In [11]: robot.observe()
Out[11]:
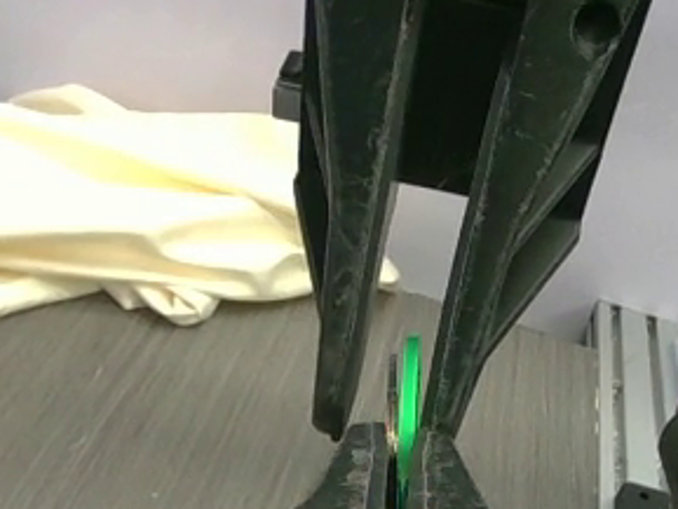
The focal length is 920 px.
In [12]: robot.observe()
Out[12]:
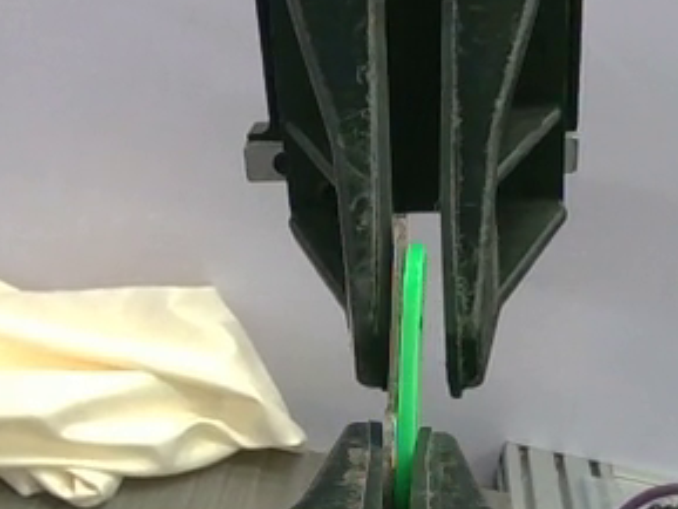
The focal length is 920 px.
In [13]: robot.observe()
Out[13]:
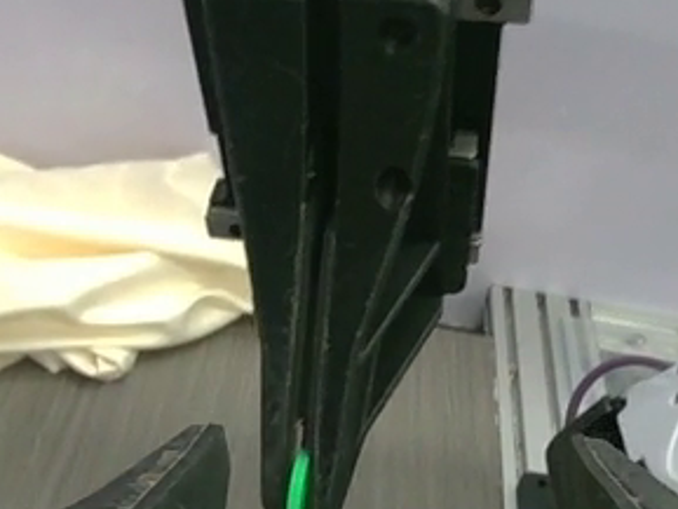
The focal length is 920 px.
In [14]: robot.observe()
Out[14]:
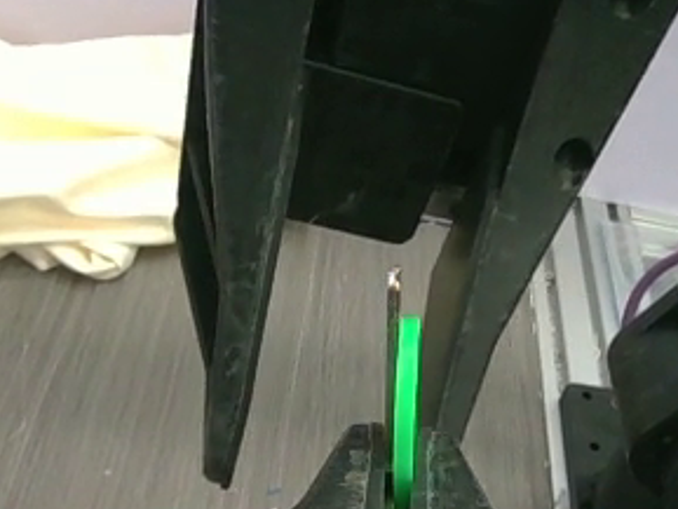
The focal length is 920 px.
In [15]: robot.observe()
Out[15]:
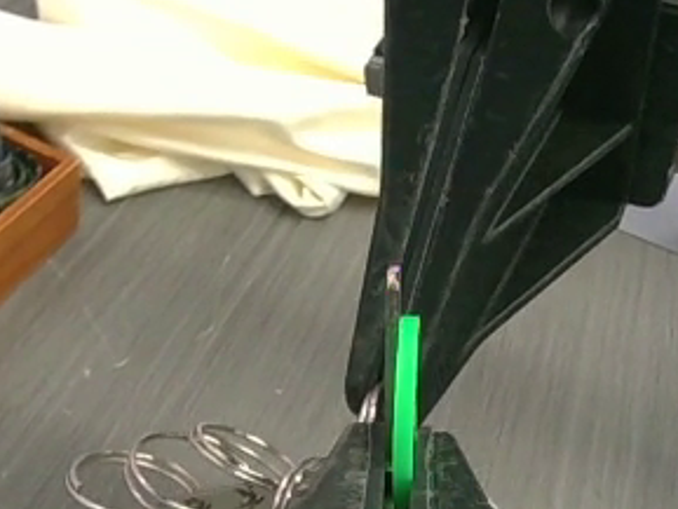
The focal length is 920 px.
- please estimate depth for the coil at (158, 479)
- 43.1cm
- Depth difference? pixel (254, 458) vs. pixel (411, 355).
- 32.9cm
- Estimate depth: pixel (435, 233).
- 16.2cm
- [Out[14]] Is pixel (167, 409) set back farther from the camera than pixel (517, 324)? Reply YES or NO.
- NO
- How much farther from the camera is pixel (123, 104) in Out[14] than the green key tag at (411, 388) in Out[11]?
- 43.8cm
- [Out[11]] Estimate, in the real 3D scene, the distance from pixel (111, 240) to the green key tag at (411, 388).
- 45.0cm
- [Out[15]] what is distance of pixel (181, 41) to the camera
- 58.3cm
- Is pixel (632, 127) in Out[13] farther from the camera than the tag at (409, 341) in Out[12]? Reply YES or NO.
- YES
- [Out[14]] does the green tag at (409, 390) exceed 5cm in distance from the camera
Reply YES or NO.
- YES
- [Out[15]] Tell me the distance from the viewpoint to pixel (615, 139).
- 18.3cm
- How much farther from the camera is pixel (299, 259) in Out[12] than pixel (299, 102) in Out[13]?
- 49.7cm
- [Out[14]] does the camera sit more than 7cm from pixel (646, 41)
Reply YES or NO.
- YES
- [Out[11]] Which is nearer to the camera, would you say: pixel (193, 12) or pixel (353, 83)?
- pixel (353, 83)
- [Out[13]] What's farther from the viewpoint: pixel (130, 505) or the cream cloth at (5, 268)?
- the cream cloth at (5, 268)
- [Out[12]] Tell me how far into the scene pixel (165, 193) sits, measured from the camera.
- 68.9cm
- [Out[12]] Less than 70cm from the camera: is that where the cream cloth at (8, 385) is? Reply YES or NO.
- YES
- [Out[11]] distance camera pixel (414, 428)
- 14.2cm
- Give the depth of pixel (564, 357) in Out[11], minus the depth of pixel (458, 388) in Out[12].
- 50.6cm
